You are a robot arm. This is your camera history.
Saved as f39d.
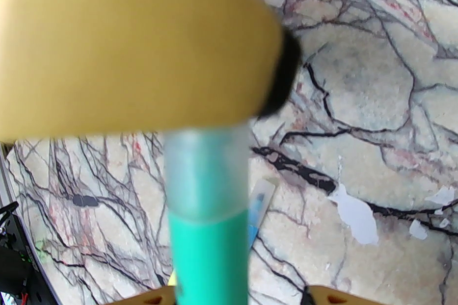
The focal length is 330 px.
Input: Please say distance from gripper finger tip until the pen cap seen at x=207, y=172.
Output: About 58 mm.
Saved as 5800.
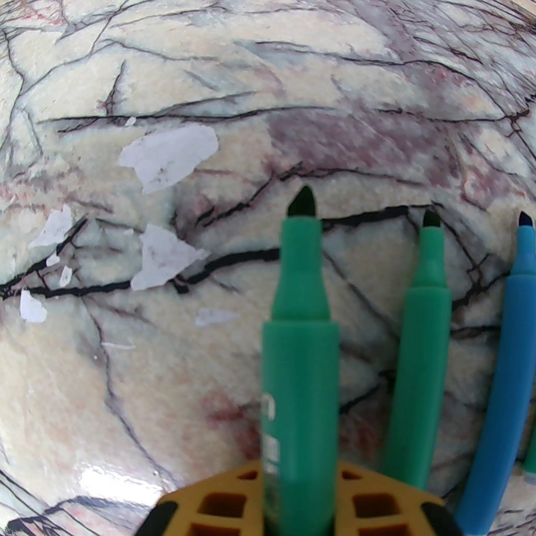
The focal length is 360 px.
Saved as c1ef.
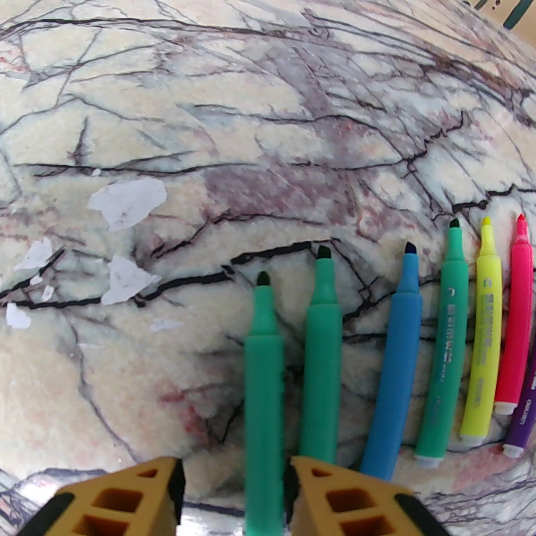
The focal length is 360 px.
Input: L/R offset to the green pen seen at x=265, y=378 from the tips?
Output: About 8 mm to the right, I think.
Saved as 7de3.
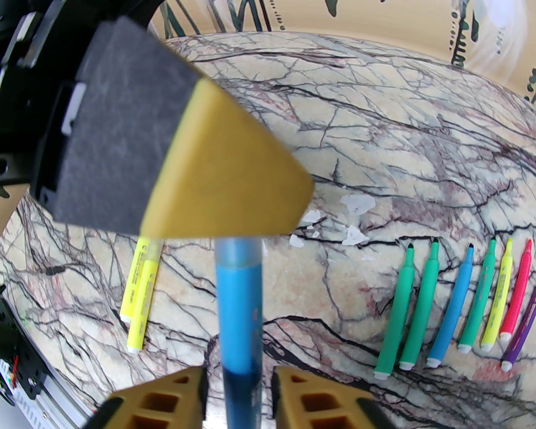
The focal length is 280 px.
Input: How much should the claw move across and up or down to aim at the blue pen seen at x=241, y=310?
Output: Adjust 2 mm to the left and 23 mm up.
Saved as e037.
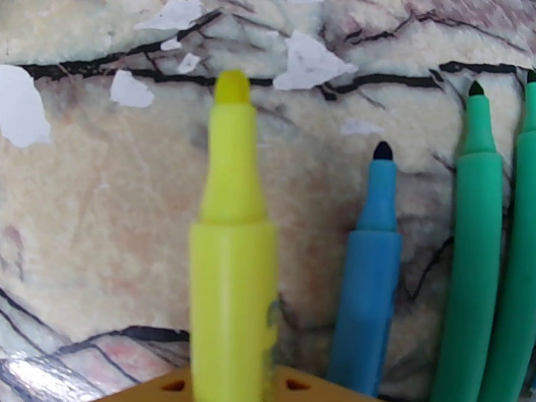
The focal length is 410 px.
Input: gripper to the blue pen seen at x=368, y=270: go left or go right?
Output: That's right.
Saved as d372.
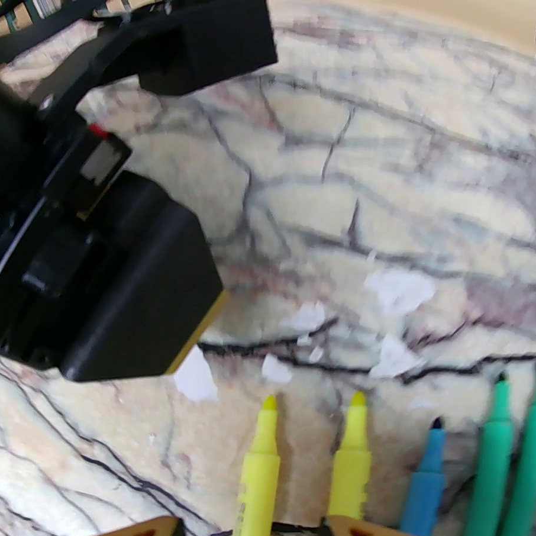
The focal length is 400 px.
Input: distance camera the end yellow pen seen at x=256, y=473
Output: 151 mm, roughly.
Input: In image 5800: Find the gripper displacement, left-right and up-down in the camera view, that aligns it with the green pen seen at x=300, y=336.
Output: Move 2 mm to the left and 47 mm up to align with the green pen seen at x=300, y=336.
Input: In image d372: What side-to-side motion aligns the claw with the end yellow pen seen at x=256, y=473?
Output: I'd say 1 mm to the left.
